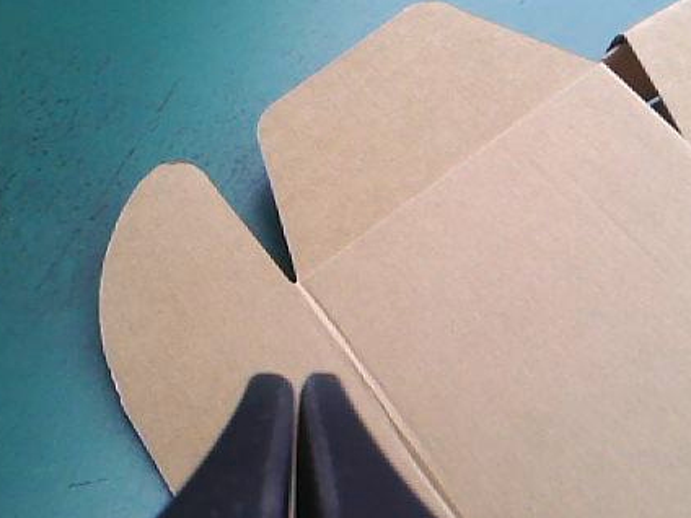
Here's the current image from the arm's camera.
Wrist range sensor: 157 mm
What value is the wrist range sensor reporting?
157 mm
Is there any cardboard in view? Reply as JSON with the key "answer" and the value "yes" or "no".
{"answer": "yes"}
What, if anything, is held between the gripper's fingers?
Nothing that can be seen
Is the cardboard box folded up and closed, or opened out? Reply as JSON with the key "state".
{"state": "opened out"}
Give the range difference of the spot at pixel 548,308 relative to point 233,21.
About -13.9 cm
